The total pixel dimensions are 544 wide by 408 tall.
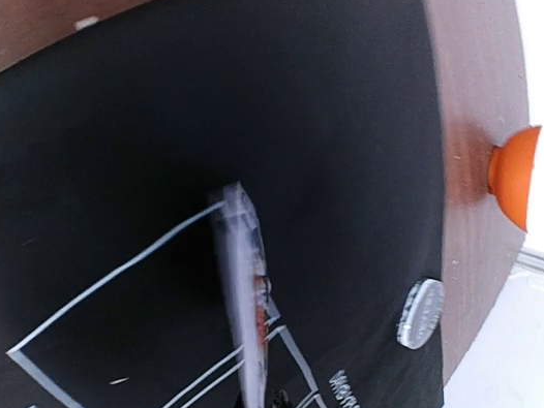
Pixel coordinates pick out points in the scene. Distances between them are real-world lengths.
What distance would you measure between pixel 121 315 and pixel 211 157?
65 mm

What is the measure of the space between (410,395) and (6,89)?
0.372 meters

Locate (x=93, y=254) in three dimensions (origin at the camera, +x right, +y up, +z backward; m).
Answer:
(-0.057, -0.016, -0.103)

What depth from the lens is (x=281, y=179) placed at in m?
0.142

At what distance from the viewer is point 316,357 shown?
189 millimetres

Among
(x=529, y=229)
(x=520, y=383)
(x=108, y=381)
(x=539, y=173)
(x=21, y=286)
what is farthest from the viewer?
(x=520, y=383)

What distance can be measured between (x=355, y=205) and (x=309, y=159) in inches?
1.68

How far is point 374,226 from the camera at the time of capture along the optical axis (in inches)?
7.57

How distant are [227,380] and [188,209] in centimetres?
8.7

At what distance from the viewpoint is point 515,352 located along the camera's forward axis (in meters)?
0.445

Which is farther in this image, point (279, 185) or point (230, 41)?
point (279, 185)

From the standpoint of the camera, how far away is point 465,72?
250 mm

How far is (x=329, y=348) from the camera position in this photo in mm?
195

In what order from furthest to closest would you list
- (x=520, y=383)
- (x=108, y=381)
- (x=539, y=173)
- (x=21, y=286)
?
1. (x=520, y=383)
2. (x=539, y=173)
3. (x=108, y=381)
4. (x=21, y=286)

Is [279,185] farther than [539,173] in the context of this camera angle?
No

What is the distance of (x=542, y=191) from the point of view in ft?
0.860

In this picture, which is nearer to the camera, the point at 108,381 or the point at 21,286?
the point at 21,286

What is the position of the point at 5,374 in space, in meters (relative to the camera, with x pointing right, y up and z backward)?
(-0.092, -0.059, -0.087)

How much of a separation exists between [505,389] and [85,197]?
591 mm

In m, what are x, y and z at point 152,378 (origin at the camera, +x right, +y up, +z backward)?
(-0.048, -0.071, -0.125)

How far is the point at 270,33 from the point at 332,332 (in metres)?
0.159

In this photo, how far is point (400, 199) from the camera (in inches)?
7.99

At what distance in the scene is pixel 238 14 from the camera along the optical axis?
0.111 metres
